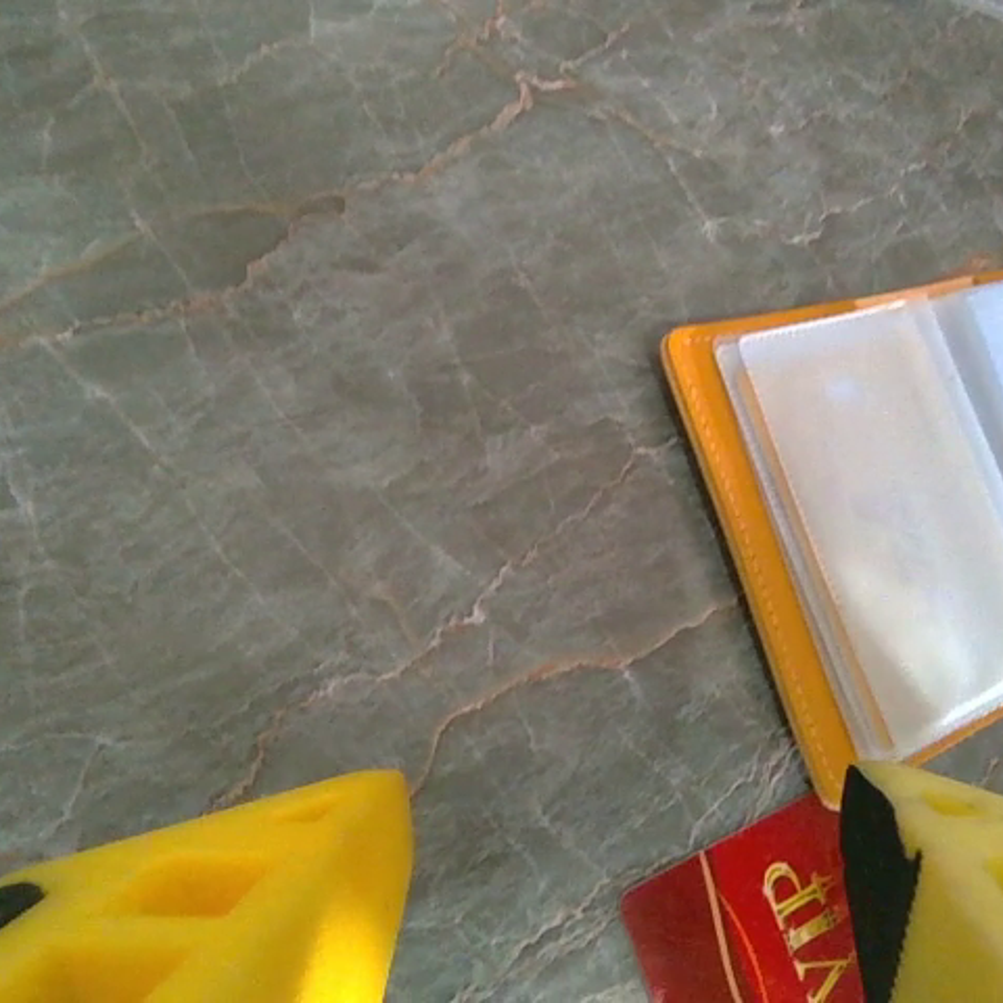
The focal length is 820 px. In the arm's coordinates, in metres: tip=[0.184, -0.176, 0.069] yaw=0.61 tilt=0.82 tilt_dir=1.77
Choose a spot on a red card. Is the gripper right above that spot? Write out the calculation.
Red card: at (742, 924)
Where the gripper would land: (492, 785)
Error right in the image ≈ 0.050 m
Error up in the image ≈ -0.026 m
Image right, in the arm's axes = (cos(yaw), sin(yaw)) = (cos(0.61), sin(0.61)) = (0.820, 0.573)
Image up, in the arm's axes = (-sin(yaw), cos(yaw)) = (-0.573, 0.820)
Move = error right × image right + error up × image up = 0.050 × (0.820, 0.573) + (-0.026) × (-0.573, 0.820) = (0.056, 0.007) m
Target = tip + move = (0.184, -0.176) + (0.056, 0.007) = (0.240, -0.169) m
Length of the move = √(0.056² + 0.007²) = 0.056 m
Lined up (within 0.02 m)? 0.056 ≥ 0.02, so no
